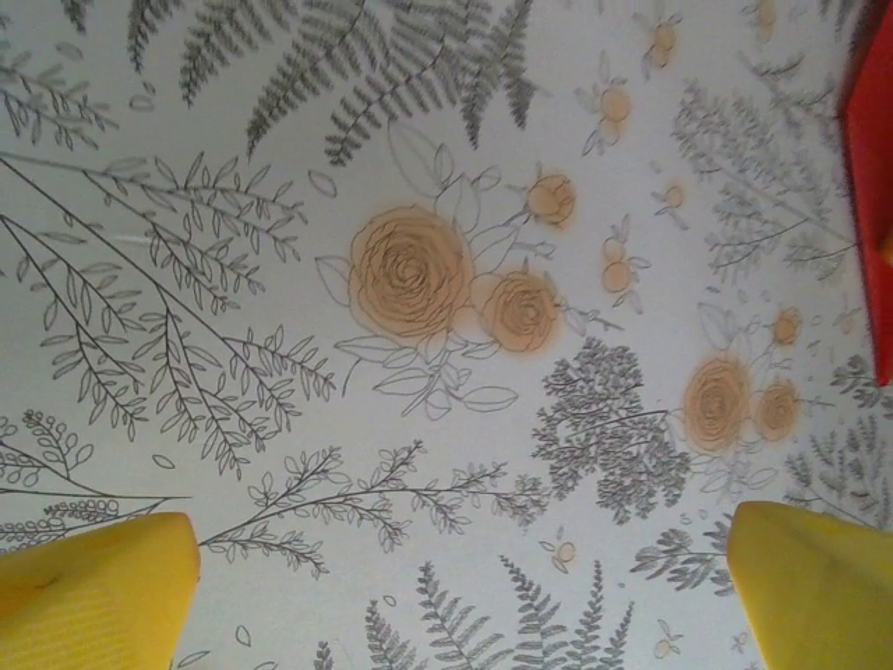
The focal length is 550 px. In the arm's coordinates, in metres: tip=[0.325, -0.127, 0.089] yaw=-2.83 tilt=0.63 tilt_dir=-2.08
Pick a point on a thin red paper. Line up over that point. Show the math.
Thin red paper: at (869, 108)
Going straight down, the gripper lands at: (342, 446)
Gap right in the image: about 0.255 m
Gap up in the image: about 0.133 m
Image right, in the arm's axes = (cos(yaw), sin(yaw)) = (cos(-2.83), sin(-2.83)) = (-0.952, -0.307)
Image up, in the arm's axes = (-sin(yaw), cos(yaw)) = (0.307, -0.952)
Move = gap right * image right + gap up * image up = 0.255 * (-0.952, -0.307) + 0.133 * (0.307, -0.952) = (-0.202, -0.205) m
New position = tip + move = (0.325, -0.127) + (-0.202, -0.205) = (0.123, -0.332) m
Distance to move = sqrt((-0.202)^2 + (-0.205)^2) = 0.288 m
Lined up to begin with (within 0.02 m)? 0.288 >= 0.02, so no
